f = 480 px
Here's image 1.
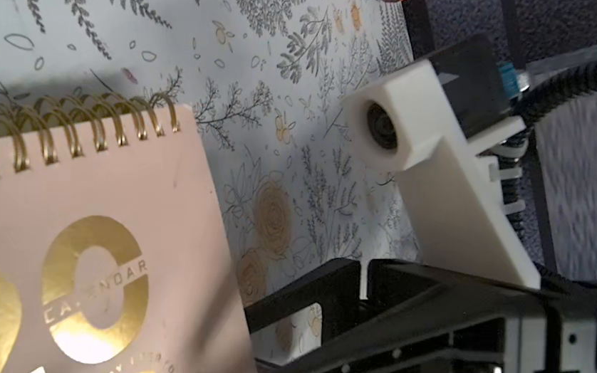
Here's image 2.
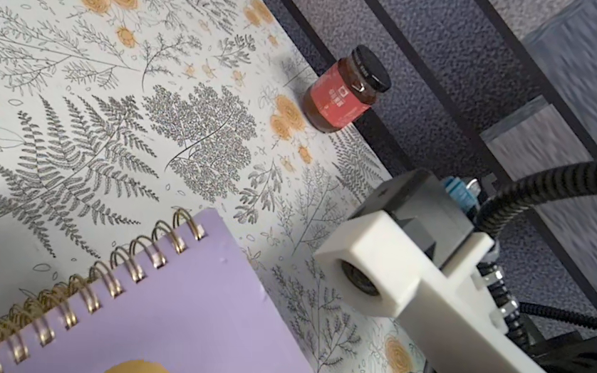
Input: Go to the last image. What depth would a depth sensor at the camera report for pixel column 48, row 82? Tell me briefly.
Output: Maybe 30.4 cm.
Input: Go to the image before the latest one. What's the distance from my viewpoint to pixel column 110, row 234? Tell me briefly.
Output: That's 12.7 cm.
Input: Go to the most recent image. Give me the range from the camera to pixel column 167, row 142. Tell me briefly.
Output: Close to 37.0 cm.
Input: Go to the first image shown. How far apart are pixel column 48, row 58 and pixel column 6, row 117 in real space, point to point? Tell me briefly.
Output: They're about 2.9 cm apart.
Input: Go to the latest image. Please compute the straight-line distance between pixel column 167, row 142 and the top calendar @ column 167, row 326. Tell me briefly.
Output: Looks like 23.7 cm.
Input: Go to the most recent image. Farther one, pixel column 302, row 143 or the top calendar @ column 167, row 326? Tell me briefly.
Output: That would be pixel column 302, row 143.
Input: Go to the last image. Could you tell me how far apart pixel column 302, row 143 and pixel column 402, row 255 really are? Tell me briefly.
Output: About 37.1 cm apart.
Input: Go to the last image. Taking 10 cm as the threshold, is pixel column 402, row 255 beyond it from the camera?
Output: Yes
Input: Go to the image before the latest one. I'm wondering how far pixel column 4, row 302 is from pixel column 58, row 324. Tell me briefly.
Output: The distance is about 1.5 cm.
